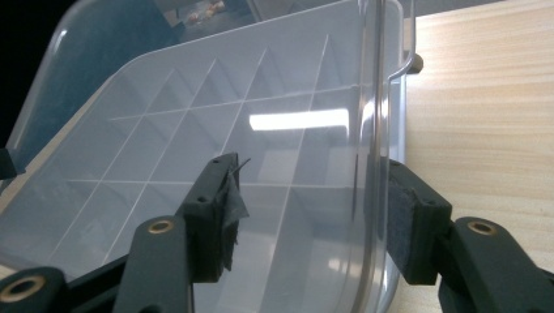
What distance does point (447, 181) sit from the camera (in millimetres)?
198

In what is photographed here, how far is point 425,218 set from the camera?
68 mm

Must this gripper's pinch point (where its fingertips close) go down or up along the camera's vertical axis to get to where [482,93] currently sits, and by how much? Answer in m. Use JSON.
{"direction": "up", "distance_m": 0.058}

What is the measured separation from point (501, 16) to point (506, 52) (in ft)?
0.177

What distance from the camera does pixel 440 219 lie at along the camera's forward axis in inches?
2.65

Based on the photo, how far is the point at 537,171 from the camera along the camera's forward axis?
7.12 inches

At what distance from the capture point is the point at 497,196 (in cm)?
18.1

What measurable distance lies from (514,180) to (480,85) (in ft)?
0.299

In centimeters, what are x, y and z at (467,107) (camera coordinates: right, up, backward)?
(15.3, 3.9, -22.6)

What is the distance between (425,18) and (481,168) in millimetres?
196

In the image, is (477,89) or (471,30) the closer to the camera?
(477,89)

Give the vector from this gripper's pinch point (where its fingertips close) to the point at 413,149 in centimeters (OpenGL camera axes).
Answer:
(9.9, 1.2, -11.0)

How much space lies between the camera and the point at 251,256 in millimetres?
189

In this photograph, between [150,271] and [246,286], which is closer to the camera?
[150,271]

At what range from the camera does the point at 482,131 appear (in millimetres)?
210

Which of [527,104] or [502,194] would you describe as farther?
[527,104]

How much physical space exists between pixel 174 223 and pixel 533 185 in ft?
0.706

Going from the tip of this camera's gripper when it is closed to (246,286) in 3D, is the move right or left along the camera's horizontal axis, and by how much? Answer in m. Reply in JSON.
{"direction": "left", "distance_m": 0.028}

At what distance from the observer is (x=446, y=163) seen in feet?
0.676

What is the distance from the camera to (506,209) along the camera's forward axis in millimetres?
175

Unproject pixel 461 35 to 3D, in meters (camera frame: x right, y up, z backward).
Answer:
(0.180, 0.117, -0.273)

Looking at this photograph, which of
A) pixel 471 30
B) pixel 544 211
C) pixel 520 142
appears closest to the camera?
pixel 544 211

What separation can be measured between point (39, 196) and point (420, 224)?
0.947 feet

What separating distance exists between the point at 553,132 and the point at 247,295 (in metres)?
0.231

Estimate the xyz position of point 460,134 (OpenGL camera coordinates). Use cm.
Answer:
(14.0, 1.6, -21.5)

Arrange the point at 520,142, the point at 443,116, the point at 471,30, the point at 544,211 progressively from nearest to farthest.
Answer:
the point at 544,211 → the point at 520,142 → the point at 443,116 → the point at 471,30

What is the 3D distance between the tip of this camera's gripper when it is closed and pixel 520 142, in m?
0.181
